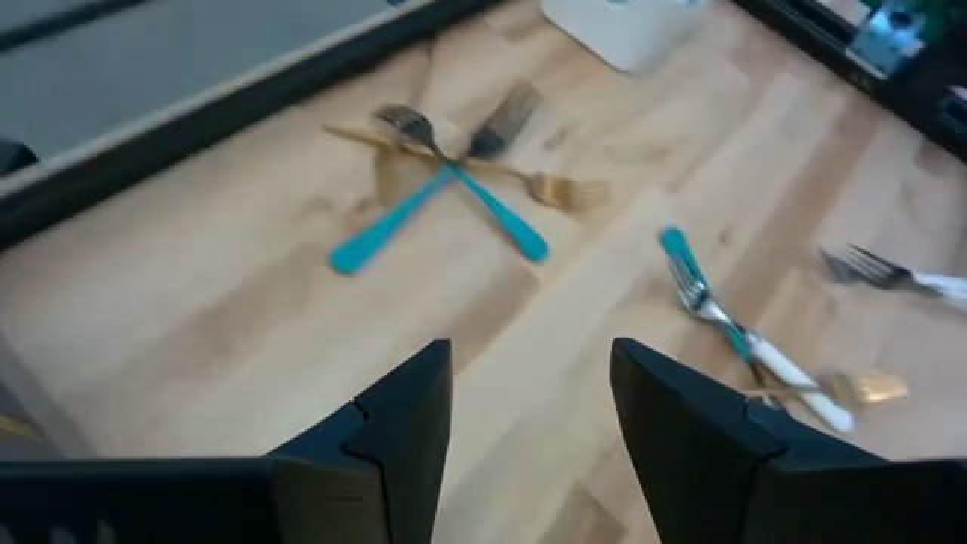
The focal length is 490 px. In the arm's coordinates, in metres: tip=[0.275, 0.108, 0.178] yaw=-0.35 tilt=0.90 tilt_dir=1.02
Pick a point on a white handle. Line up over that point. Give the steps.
White handle: pixel (834, 414)
Where the gripper would land: (427, 477)
Error right in the image: about 0.276 m
Error up in the image: about 0.046 m
Image right, in the arm's axes = (cos(yaw), sin(yaw)) = (cos(-0.35), sin(-0.35)) = (0.939, -0.343)
Image up, in the arm's axes = (-sin(yaw), cos(yaw)) = (0.343, 0.939)
Move = error right * image right + error up * image up = 0.276 * (0.939, -0.343) + 0.046 * (0.343, 0.939) = (0.275, -0.051) m
New position = tip + move = (0.275, 0.108) + (0.275, -0.051) = (0.550, 0.057) m
Length of the move = sqrt(0.275^2 + (-0.051)^2) = 0.280 m
Already lined up (within 0.02 m)? 0.280 >= 0.02, so no
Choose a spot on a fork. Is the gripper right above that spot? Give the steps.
Fork: pixel (753, 346)
Where the gripper would land: (427, 477)
Error right in the image: about 0.221 m
Error up in the image: about 0.090 m
Image right, in the arm's axes = (cos(yaw), sin(yaw)) = (cos(-0.35), sin(-0.35)) = (0.939, -0.343)
Image up, in the arm's axes = (-sin(yaw), cos(yaw)) = (0.343, 0.939)
Move = error right * image right + error up * image up = 0.221 * (0.939, -0.343) + 0.090 * (0.343, 0.939) = (0.238, 0.009) m
New position = tip + move = (0.275, 0.108) + (0.238, 0.009) = (0.513, 0.117) m
Length of the move = sqrt(0.238^2 + 0.009^2) = 0.238 m
Lined up (within 0.02 m)? 0.238 >= 0.02, so no
